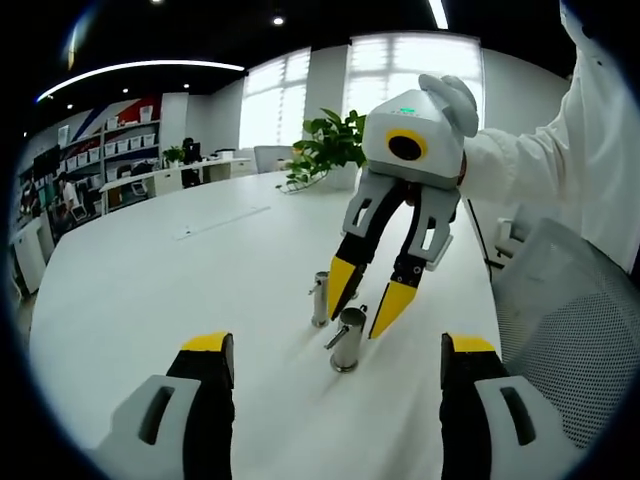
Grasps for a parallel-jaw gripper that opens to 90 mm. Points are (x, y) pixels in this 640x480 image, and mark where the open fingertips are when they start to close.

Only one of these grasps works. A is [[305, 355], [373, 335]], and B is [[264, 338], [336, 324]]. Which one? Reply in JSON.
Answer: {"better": "A", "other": "slips"}

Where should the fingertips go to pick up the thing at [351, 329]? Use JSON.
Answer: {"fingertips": [[313, 339], [378, 335]]}

